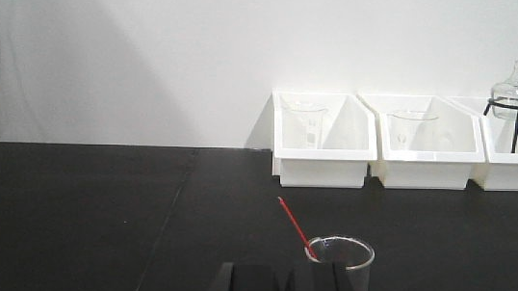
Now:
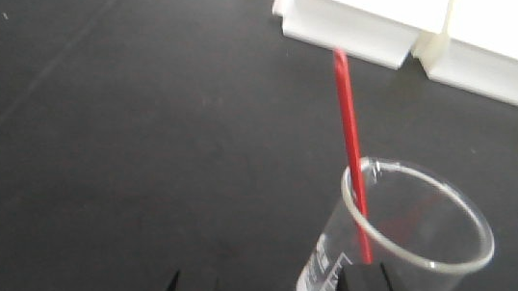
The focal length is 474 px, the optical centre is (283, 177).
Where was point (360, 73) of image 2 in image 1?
[338, 196]
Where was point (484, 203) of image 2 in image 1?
[424, 254]
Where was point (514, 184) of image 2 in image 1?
[446, 239]
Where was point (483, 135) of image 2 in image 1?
[425, 214]
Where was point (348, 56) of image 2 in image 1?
[327, 188]
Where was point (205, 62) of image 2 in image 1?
[238, 216]
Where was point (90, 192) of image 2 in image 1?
out of view
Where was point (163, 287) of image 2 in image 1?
on the gripper
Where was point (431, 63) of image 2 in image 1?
[383, 178]
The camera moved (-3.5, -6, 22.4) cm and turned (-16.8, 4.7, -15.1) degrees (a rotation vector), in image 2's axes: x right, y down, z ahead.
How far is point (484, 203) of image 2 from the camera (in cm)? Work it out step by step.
Same point in image 1: (424, 254)
Lens distortion: small
With the camera's turn undone = (424, 254) rotated by (16.8, -4.7, 15.1) degrees = (375, 143)
Disparity in x = 375 − 484 = -109 px
Pixels from centre = 375 − 283 = 92 px
Depth = (focal length × move right − pixels from centre × move ahead) ÷ disparity = (474 × (-3.5) − 92 × 22.4) ÷ (-109) = (-1659 − 2060.8) ÷ (-109) = -3719.8 ÷ (-109) = 34.1 cm
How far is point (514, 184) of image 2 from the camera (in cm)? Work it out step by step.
Same point in image 1: (446, 239)
Lens distortion: small
With the camera's turn undone = (446, 239) rotated by (16.8, -4.7, 15.1) degrees = (400, 135)
Disparity in x = 400 − 514 = -114 px
Pixels from centre = 400 − 283 = 117 px
Depth = (focal length × move right − pixels from centre × move ahead) ÷ disparity = (474 × (-3.5) − 117 × 22.4) ÷ (-114) = (-1659 − 2620.8) ÷ (-114) = -4279.8 ÷ (-114) = 37.5 cm
